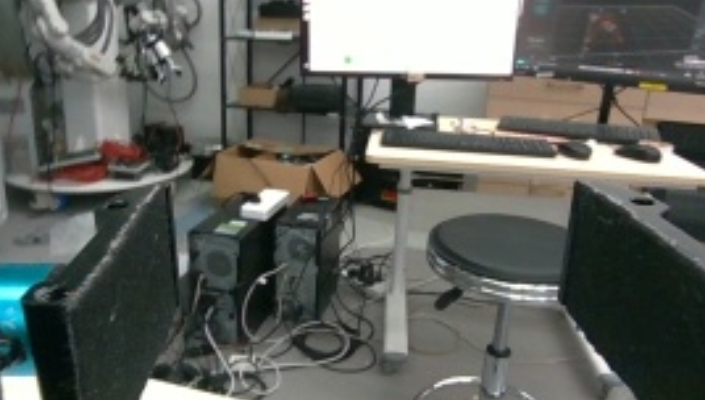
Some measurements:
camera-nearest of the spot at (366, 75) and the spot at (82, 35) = spot at (366, 75)
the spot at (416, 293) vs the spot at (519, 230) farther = spot at (416, 293)
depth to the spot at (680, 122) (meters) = 2.38
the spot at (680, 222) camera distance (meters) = 2.48
